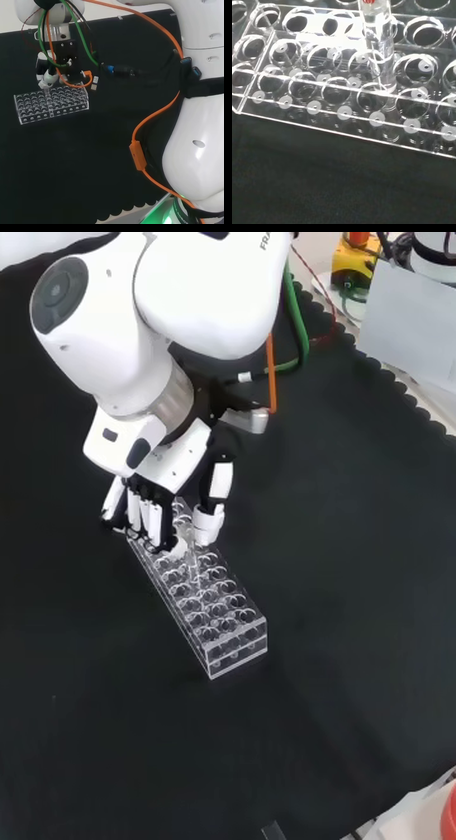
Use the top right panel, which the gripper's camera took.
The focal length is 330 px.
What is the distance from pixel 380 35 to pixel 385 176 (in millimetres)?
91

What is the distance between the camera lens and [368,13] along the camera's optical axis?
6.64 inches

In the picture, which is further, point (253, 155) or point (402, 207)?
point (253, 155)

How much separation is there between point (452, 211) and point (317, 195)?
8.3cm

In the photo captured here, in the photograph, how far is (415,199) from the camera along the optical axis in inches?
8.16

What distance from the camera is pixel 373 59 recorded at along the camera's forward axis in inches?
7.80

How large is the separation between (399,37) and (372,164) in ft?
0.27

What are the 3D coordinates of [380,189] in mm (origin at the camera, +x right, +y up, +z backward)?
(23, -50, -213)

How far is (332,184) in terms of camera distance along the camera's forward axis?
0.22m

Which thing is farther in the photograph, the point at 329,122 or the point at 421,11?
the point at 329,122

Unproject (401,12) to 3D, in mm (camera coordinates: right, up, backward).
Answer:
(32, 56, -191)

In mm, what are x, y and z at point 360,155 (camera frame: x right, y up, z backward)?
(11, -30, -226)

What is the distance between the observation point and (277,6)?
21.5 centimetres

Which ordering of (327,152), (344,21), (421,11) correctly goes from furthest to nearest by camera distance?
(327,152), (344,21), (421,11)

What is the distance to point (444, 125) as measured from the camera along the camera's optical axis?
0.22 metres

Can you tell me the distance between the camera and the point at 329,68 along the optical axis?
0.731ft

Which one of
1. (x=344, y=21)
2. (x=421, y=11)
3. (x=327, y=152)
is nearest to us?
(x=421, y=11)

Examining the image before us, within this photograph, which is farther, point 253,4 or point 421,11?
point 253,4

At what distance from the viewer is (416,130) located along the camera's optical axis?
0.739ft

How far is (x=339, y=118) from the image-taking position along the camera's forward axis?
240 mm

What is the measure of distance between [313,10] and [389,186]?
122mm

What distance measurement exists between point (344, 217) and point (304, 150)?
5.4cm

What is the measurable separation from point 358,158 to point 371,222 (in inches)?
1.66
